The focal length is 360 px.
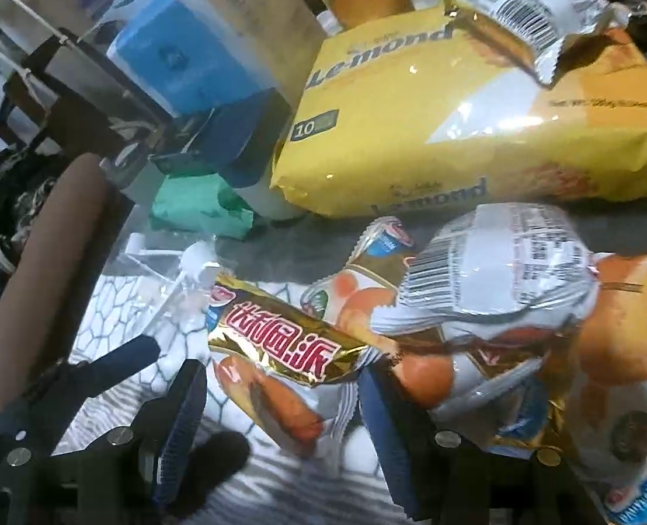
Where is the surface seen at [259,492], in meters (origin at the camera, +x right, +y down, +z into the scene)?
(-0.031, 0.121, 0.160)

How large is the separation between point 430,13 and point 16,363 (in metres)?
0.915

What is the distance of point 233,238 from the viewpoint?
0.261 metres

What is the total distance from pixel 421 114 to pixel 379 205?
0.051 meters

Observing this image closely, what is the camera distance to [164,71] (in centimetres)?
23.5

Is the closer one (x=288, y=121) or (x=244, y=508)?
(x=244, y=508)

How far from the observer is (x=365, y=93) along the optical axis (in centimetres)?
17.2

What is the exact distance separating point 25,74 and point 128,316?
0.982 m

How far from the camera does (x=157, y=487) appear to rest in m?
0.062

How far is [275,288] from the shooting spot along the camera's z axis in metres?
0.226

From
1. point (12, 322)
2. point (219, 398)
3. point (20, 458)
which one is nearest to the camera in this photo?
point (20, 458)

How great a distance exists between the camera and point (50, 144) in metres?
0.780

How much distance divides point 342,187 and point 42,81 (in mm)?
1123

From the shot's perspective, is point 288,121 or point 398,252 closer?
point 398,252

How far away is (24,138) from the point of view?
94.9 centimetres

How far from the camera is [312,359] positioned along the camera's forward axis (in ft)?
0.410

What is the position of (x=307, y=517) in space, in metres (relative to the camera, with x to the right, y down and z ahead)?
(-0.004, 0.123, 0.142)

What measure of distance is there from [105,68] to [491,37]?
131.9 centimetres

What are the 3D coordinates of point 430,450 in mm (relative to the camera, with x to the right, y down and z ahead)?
(27, 44, 75)

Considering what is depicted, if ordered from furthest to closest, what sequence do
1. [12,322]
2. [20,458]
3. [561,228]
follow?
1. [12,322]
2. [561,228]
3. [20,458]

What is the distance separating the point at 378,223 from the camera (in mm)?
174

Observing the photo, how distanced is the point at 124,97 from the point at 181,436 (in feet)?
4.690

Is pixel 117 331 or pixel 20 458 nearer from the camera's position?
pixel 20 458
